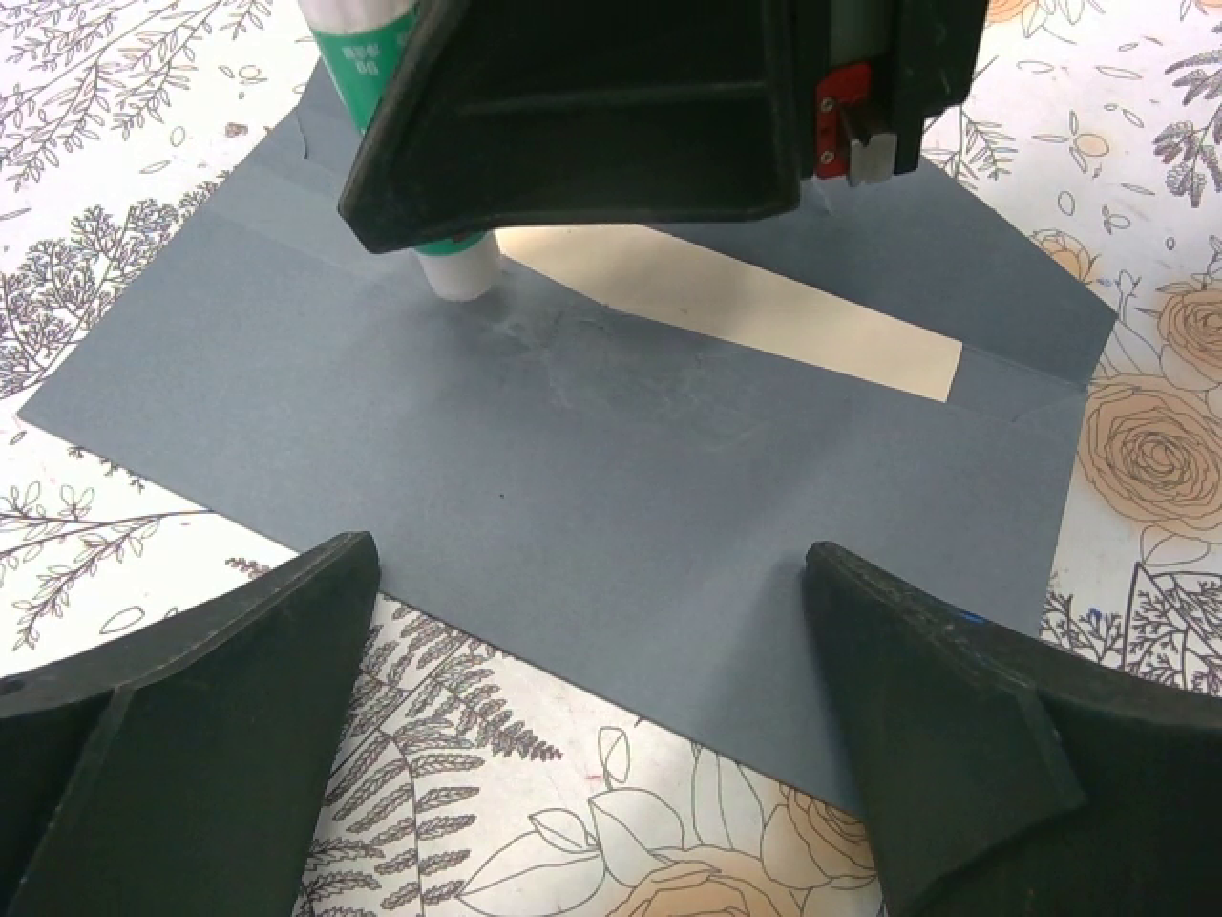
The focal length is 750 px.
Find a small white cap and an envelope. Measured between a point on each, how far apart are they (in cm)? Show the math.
Small white cap: at (464, 276), depth ≈ 16.1 cm
Envelope: at (596, 459), depth ≈ 16.3 cm
Gap in the image plane ≈ 4.9 cm
Depth gap = 16.3 - 16.1 = 0.2 cm
Total distance = sqrt(gap in the image plane^2 + depth gap^2) = sqrt(4.9^2 + 0.2^2) = 4.9 cm
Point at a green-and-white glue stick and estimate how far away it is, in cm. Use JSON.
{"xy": [358, 33], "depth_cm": 11.3}
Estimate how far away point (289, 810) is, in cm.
10.8
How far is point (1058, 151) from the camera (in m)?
0.208
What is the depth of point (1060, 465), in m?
0.165
